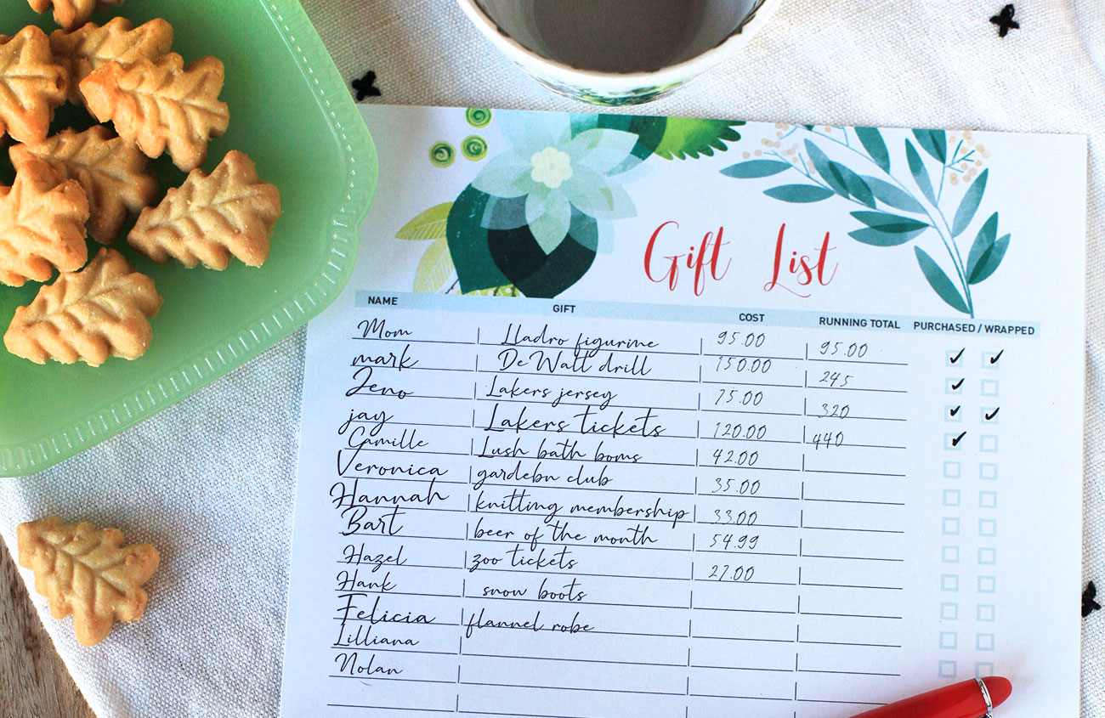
For the log: distance between the red pen at pixel x=949, y=702 and point x=591, y=141 (centimetres)? Roughly is fine.
About 19 centimetres

Depth estimate for point x=591, y=141, please. [centimetres] Roughly is fine.
About 33 centimetres

In this picture, how far from the camera is the red pen at pixel x=949, y=702 (centimetres)? Roughly is fine.
About 31 centimetres

Find out if point x=899, y=470 is farther than 70 centimetres from the camera
No

Let me check the distance from point x=994, y=577 to point x=42, y=194. [centimetres] Roughly is fine.
About 28 centimetres

Please tell me the depth of point x=994, y=577 as seen from the camera. [centimetres] Roughly is fine.
About 32 centimetres

Distance of point x=42, y=194 from the lens (centimetres)? Roughly is fine.
About 29 centimetres

